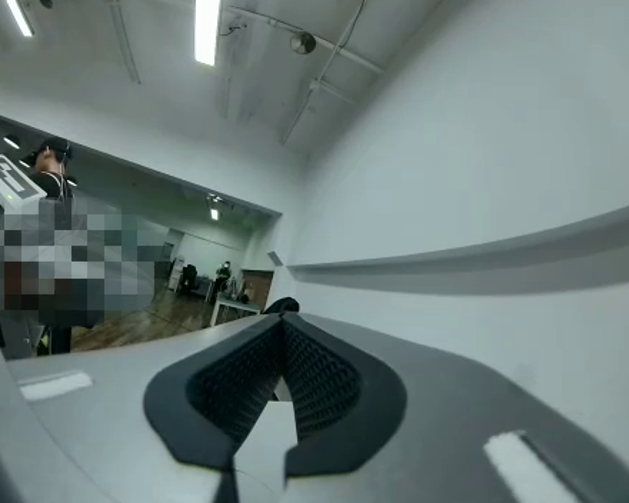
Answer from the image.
What's farther from the viewpoint: the point at column 222, row 186 or the point at column 187, row 243? Reply in plain English.
Answer: Of the point at column 222, row 186 and the point at column 187, row 243, the camera is farther from the point at column 187, row 243.
Which sits in front relative to the camera, the point at column 356, row 283 or the point at column 263, row 205? Reply in plain English.
Answer: The nearer to the camera, of the point at column 356, row 283 and the point at column 263, row 205, is the point at column 356, row 283.
Along the viewing direction, how far away is the point at column 145, row 140 in metres? Reply in plain English.
Answer: The point at column 145, row 140 sits 2.00 meters from the camera.
Compare the depth of the point at column 315, row 60 and the point at column 312, row 145. Which is farther? Reply in plain English.
Answer: Between the point at column 315, row 60 and the point at column 312, row 145, the object deeper in the scene is the point at column 312, row 145.
Calculate the distance from the point at column 263, row 205 to the point at column 315, row 60. Answer in metres. Reply in plain English.
Answer: The distance separating the point at column 263, row 205 and the point at column 315, row 60 is roughly 1.78 meters.
How far is the point at column 356, row 283 located from the point at column 187, row 243 in metres? Reply in plain English.
Answer: Going straight from the point at column 356, row 283 to the point at column 187, row 243 covers 4.63 meters.
How far is the point at column 222, row 186 to the point at column 312, row 145 in metres? Reply in plain English.
Answer: As the crow flies, the point at column 222, row 186 to the point at column 312, row 145 is 1.36 meters.
